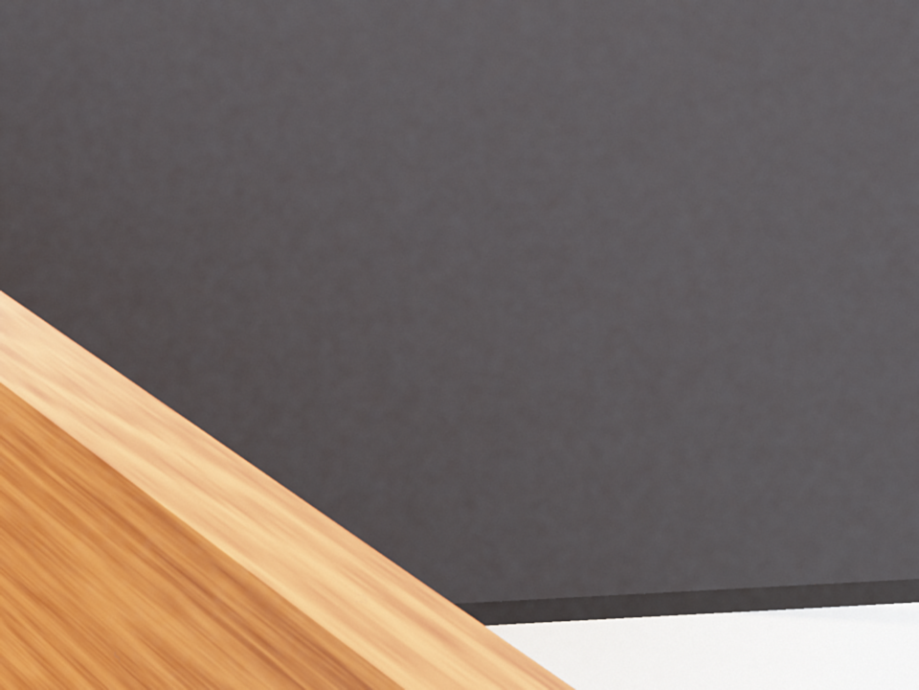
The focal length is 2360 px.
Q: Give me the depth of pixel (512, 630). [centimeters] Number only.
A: 112.0
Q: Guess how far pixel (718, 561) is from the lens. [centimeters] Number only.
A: 92.2
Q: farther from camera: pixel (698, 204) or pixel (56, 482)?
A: pixel (698, 204)
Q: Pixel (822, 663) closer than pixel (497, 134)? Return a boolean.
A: false
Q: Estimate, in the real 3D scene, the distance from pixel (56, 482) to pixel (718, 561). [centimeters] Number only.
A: 50.1
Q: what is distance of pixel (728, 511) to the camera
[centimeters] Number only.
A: 91.3
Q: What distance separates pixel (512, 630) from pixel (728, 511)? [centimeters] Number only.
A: 23.3
